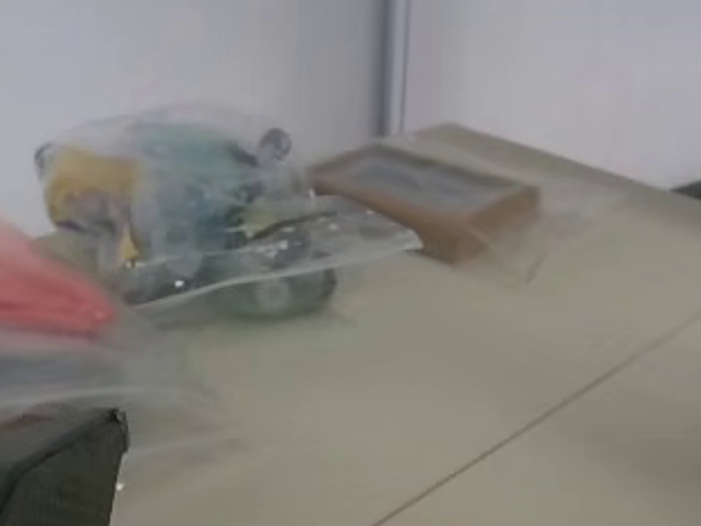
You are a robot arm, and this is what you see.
estimated depth of the spot at pixel (28, 363):
16.7 in
nearest pick (the spot at pixel (248, 468), the spot at pixel (102, 297)):
the spot at pixel (248, 468)
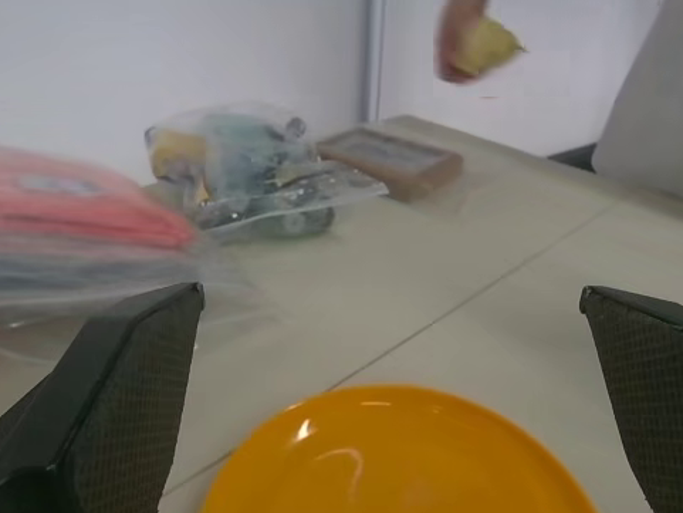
estimated depth of the spot at pixel (142, 493):
2.9 in
nearest pick (the spot at pixel (193, 228), the spot at pixel (77, 412)):
the spot at pixel (77, 412)
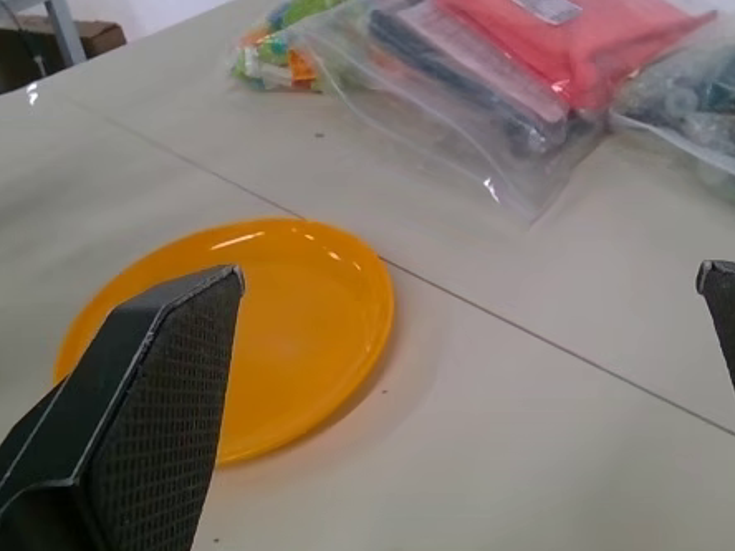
estimated depth of the spot at pixel (540, 378):
13.5 in
